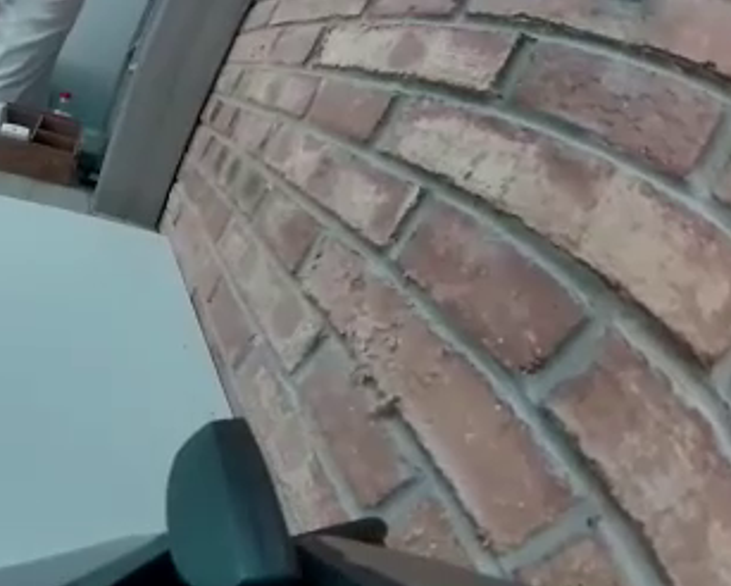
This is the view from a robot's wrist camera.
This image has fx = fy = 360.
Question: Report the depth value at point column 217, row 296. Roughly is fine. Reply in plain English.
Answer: In this image, the depth of point column 217, row 296 is roughly 40 cm.

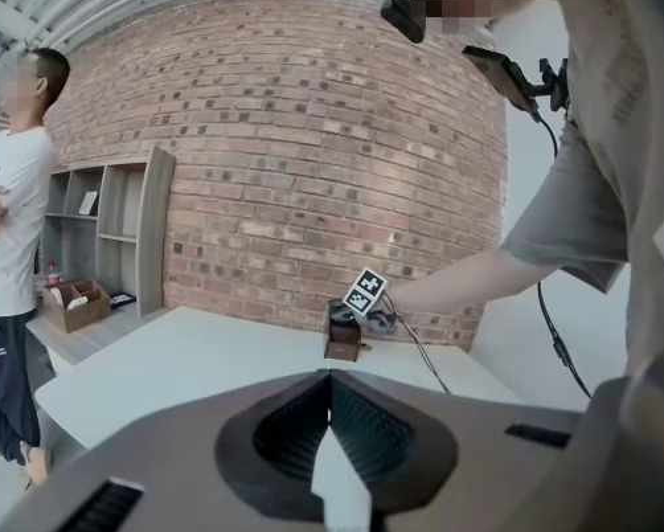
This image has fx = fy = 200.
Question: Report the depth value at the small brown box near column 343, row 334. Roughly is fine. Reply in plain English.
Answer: In this image, the depth of the small brown box near column 343, row 334 is roughly 59 cm.

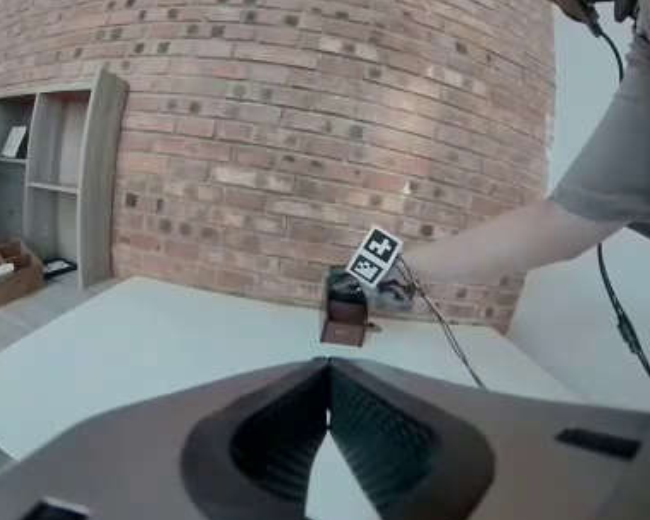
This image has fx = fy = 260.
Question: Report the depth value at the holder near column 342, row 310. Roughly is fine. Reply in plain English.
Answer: In this image, the depth of the holder near column 342, row 310 is roughly 62 cm.

